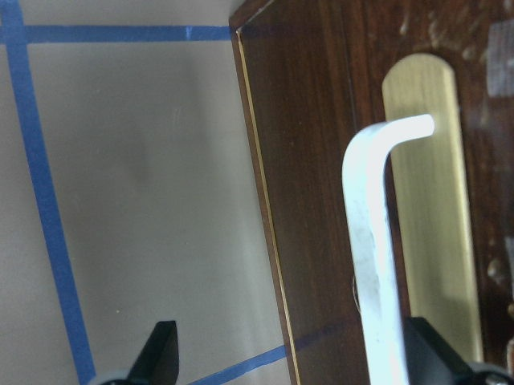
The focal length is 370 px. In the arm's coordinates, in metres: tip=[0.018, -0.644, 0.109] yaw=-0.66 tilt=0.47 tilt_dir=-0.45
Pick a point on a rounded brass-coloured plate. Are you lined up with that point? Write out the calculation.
Rounded brass-coloured plate: pixel (434, 201)
Spot straight below the gripper: (207, 274)
Error right in the picture ≈ 0.034 m
Error up in the picture ≈ 0.054 m
Picture right, in the arm's axes = (cos(yaw), sin(yaw)) = (cos(-0.66), sin(-0.66)) = (0.790, -0.613)
Picture up, in the arm's axes = (-sin(yaw), cos(yaw)) = (0.613, 0.790)
Move = error right × picture right + error up × picture up = 0.034 × (0.790, -0.613) + 0.054 × (0.613, 0.790) = (0.060, 0.022) m
Goal = tip + move = (0.018, -0.644) + (0.060, 0.022) = (0.078, -0.622) m
Distance to move = √(0.060² + 0.022²) = 0.064 m
Lined up (within 0.02 m)? 0.064 ≥ 0.02, so no
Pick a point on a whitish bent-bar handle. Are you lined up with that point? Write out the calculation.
Whitish bent-bar handle: pixel (371, 241)
Spot straight below the gripper: (207, 274)
Error right in the picture ≈ 0.007 m
Error up in the picture ≈ 0.042 m
Picture right, in the arm's axes = (cos(yaw), sin(yaw)) = (cos(-0.66), sin(-0.66)) = (0.790, -0.613)
Picture up, in the arm's axes = (-sin(yaw), cos(yaw)) = (0.613, 0.790)
Move = error right × picture right + error up × picture up = 0.007 × (0.790, -0.613) + 0.042 × (0.613, 0.790) = (0.031, 0.029) m
Goal = tip + move = (0.018, -0.644) + (0.031, 0.029) = (0.049, -0.615) m
Distance to move = √(0.031² + 0.029²) = 0.042 m
Lined up (within 0.02 m)? 0.042 ≥ 0.02, so no
